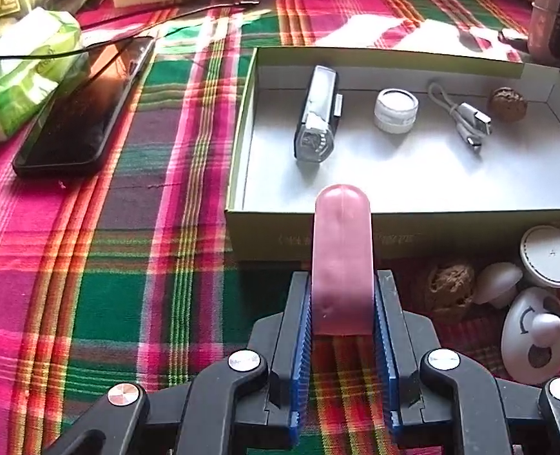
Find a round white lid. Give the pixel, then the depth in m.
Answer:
(551, 258), 0.145 m

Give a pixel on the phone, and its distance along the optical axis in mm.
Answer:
(73,124), 246 mm

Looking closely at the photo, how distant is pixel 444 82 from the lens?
0.846 feet

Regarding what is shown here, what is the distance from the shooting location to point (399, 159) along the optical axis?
22.6 cm

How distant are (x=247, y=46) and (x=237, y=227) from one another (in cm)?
21.6

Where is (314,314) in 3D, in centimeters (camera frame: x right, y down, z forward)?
(0.9, 2.4, 10.8)

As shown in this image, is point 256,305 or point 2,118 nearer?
point 256,305

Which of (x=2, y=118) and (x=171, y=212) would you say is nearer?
(x=171, y=212)

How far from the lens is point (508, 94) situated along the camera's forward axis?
230mm

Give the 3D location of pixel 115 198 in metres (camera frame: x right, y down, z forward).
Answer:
(-0.096, -0.014, 0.217)

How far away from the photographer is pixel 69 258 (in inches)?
7.64

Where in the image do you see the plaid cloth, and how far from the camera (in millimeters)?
[37, 310], 175 millimeters

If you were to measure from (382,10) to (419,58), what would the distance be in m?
0.17

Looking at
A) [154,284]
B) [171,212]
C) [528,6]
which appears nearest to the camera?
[154,284]

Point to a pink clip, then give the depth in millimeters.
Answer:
[343, 260], 112 millimeters

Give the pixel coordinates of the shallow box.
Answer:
[276,243]

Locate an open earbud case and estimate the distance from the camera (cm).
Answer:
(535, 332), 13.5 cm

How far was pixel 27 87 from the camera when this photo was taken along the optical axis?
253mm

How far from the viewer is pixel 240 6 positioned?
0.38 meters

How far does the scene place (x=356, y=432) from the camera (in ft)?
0.46

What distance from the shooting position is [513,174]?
0.707ft

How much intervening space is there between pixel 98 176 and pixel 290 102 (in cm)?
13.6

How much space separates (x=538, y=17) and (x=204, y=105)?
0.31m
